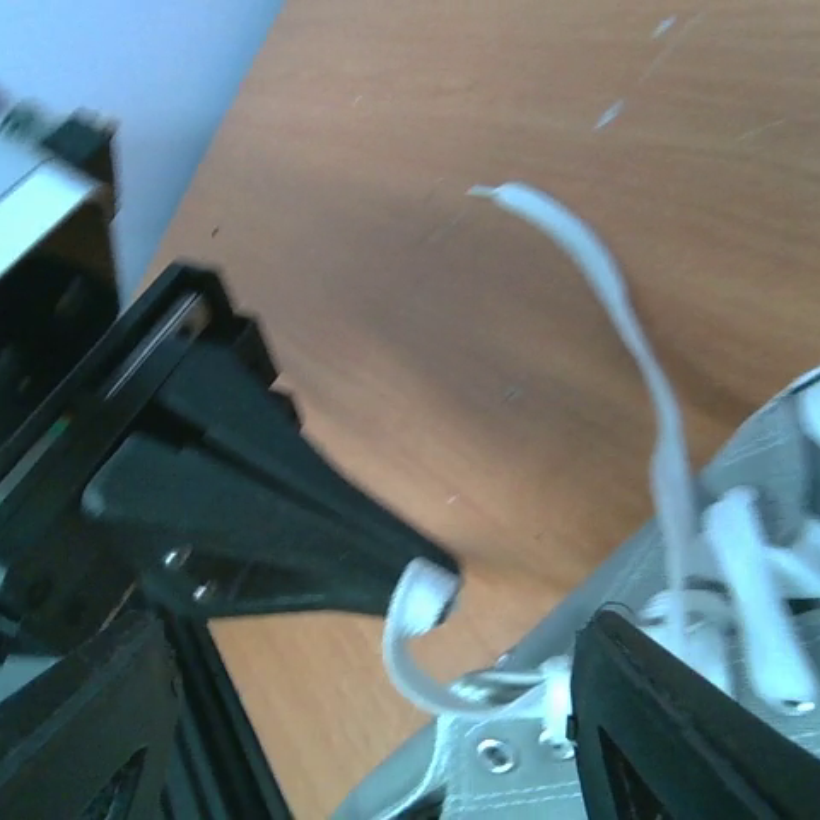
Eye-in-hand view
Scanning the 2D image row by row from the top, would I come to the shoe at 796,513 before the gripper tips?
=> Yes.
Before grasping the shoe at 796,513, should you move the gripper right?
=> Yes.
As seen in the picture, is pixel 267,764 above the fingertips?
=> No.
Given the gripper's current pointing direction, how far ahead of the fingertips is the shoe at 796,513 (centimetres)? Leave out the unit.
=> 4.8
